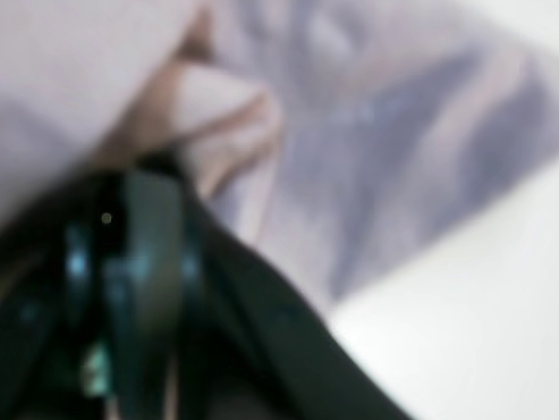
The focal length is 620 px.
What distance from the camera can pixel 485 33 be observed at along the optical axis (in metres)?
0.123

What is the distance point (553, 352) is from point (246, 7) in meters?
0.111

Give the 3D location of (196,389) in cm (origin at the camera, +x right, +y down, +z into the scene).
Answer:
(-1.3, 2.8, 9.4)

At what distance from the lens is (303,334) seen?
81 millimetres

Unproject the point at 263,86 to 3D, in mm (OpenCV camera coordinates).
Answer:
(-3, -22, 114)

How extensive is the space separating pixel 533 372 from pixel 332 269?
2.64 inches

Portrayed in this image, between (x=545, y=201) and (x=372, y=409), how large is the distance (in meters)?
0.088

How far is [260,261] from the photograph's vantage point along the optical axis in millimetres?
96

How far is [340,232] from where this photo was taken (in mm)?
126

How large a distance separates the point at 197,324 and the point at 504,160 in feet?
0.243

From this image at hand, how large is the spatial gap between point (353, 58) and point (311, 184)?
0.077 feet

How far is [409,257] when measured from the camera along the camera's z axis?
0.437 feet

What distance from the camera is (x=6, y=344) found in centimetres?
7.3

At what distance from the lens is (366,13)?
0.114 meters

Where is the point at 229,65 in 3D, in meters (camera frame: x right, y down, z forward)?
(-0.009, -0.025, 0.110)

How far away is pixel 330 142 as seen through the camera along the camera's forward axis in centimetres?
12.3

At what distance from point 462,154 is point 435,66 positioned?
0.060ft

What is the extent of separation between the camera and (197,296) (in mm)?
91
